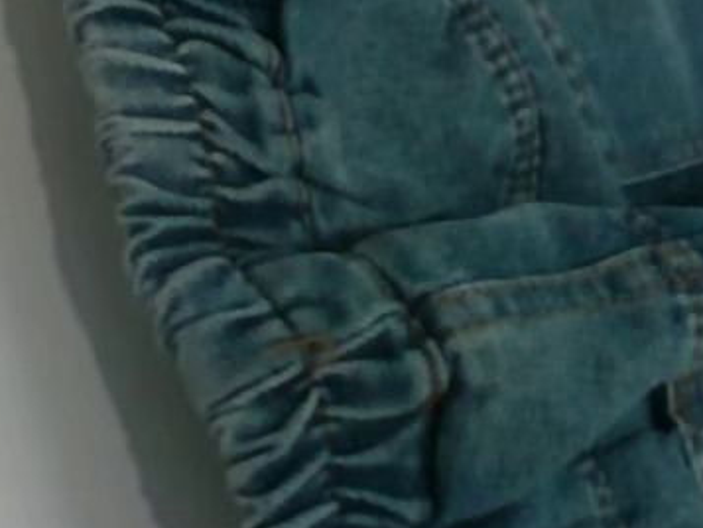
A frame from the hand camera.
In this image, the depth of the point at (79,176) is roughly 9in.
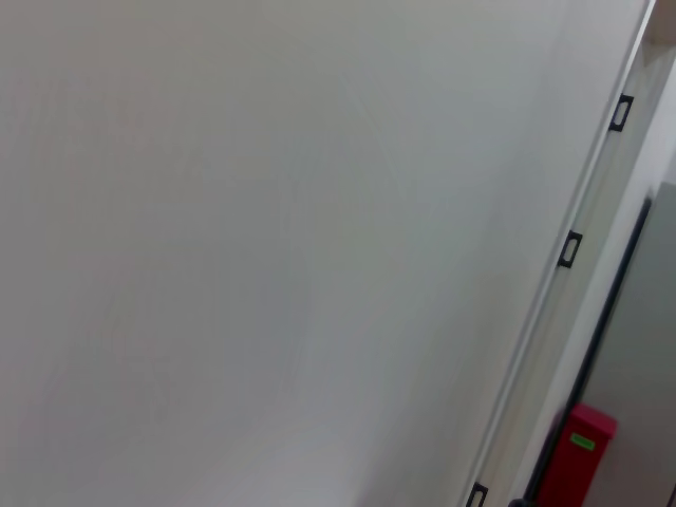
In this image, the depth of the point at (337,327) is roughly 23in.
